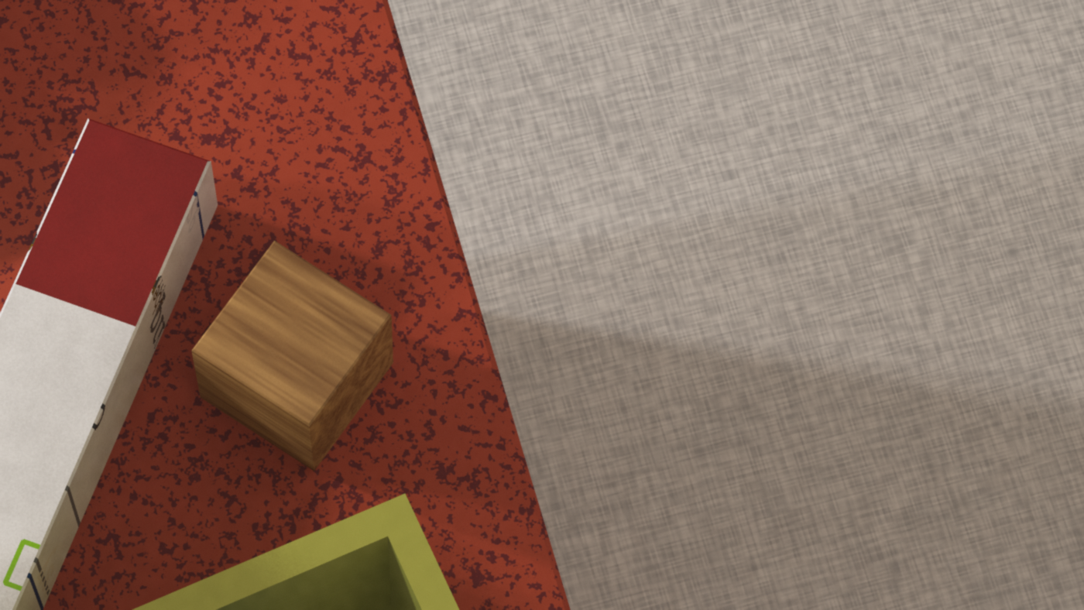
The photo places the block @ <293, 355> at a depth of 111.7 cm.
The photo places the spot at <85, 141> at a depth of 114.9 cm.
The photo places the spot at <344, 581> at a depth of 108.8 cm.
